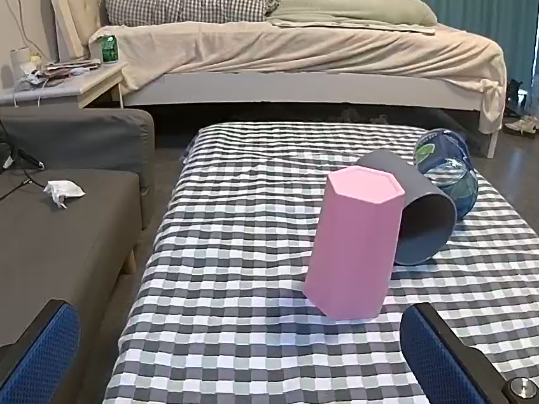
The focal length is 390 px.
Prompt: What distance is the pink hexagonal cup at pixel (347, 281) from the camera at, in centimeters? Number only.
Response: 25.0

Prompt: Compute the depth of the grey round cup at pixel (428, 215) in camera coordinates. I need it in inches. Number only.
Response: 12.6

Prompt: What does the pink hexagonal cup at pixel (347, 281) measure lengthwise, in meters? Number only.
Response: 0.107

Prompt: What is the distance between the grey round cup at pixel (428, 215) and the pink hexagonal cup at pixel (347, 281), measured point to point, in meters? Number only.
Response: 0.127

